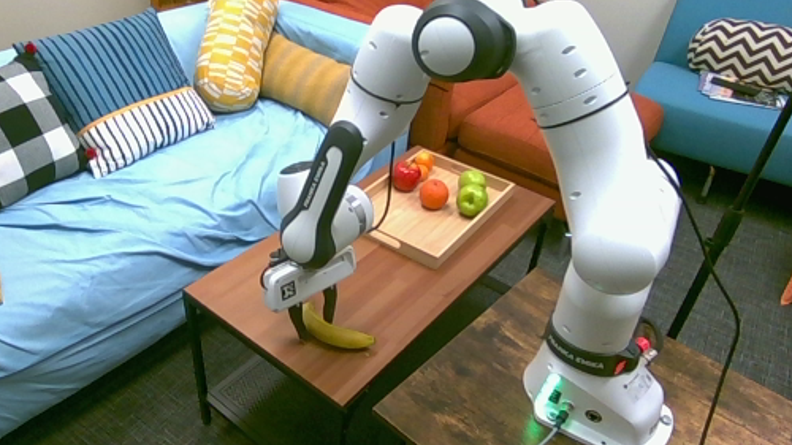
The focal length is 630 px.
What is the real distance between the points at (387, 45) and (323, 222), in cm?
27.7
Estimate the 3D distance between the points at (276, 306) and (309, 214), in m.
0.239
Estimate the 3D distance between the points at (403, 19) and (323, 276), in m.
0.519
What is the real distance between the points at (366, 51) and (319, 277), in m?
0.460
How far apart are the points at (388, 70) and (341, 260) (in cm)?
44.8
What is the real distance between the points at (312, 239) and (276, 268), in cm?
17.6
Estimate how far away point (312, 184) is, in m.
0.950
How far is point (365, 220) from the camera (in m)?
1.049
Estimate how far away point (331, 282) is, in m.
1.201
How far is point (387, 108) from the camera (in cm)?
89.1
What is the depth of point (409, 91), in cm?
87.9
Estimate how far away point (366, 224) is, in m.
1.056
